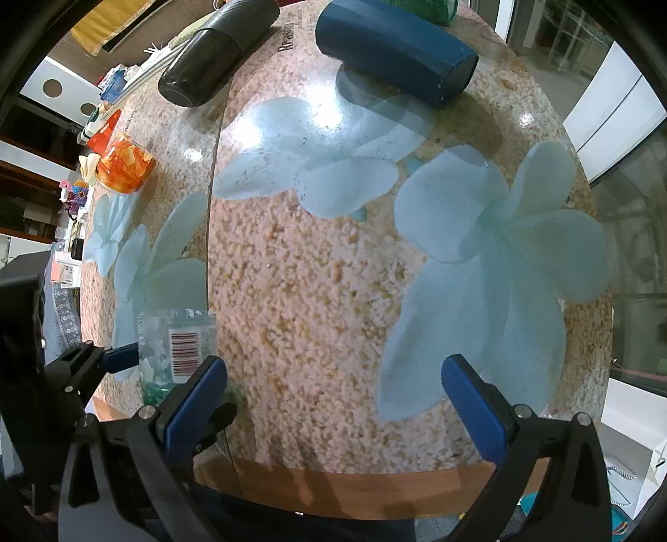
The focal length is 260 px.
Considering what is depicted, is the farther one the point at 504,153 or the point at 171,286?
the point at 171,286

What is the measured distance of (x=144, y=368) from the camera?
0.394 ft

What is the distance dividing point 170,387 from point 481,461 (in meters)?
0.214

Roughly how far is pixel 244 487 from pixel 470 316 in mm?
237

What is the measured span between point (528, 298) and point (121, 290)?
38.8 cm

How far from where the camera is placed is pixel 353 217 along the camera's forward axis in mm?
164

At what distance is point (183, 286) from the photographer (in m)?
0.194

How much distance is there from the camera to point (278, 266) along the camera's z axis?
17.3cm

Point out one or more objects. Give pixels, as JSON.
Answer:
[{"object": "cup", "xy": [208, 61]}, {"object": "teal box", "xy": [421, 8]}]

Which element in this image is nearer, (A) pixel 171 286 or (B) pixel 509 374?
(B) pixel 509 374

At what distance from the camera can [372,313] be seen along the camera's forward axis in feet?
0.513

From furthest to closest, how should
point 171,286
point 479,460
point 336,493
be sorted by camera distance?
point 171,286, point 336,493, point 479,460

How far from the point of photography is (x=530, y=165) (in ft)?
0.447

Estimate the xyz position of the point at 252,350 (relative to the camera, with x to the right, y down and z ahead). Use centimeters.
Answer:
(-6.0, 4.8, 17.3)

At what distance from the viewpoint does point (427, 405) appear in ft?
0.469

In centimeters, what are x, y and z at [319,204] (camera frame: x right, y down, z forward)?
(-1.1, -5.4, 17.0)

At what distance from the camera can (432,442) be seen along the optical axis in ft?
0.455

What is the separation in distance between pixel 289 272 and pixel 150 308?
0.159m
